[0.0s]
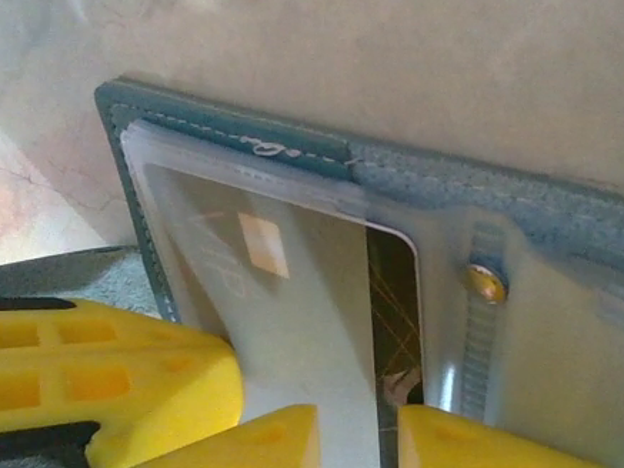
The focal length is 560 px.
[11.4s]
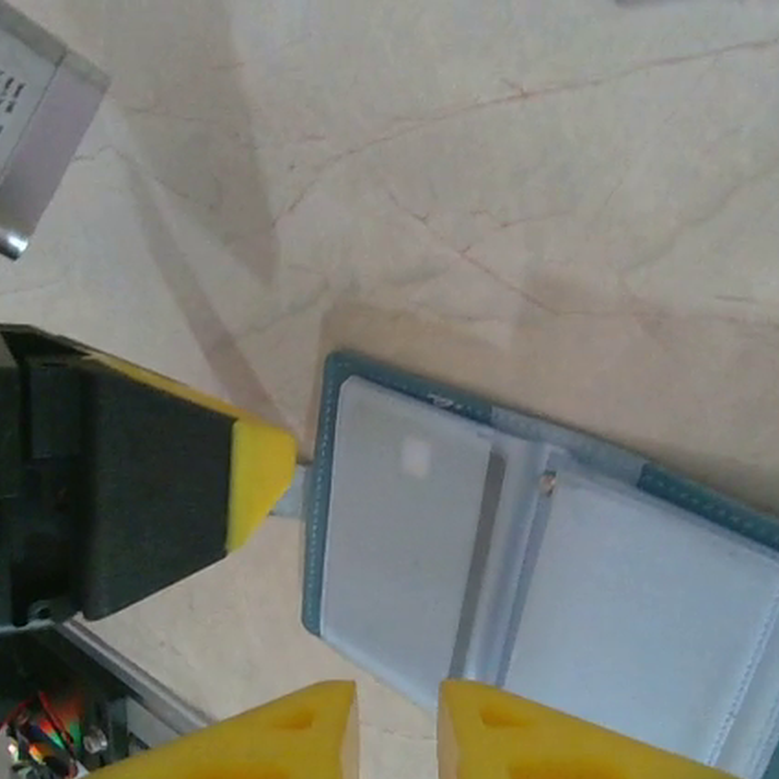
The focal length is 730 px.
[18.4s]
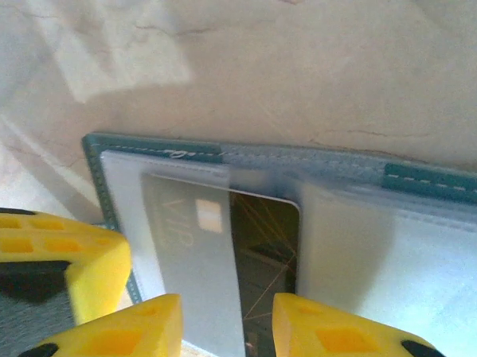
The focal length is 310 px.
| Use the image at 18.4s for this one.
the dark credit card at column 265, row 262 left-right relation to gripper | Right |
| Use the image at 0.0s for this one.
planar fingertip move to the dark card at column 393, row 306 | Right: 0 inches, up: 1 inch |
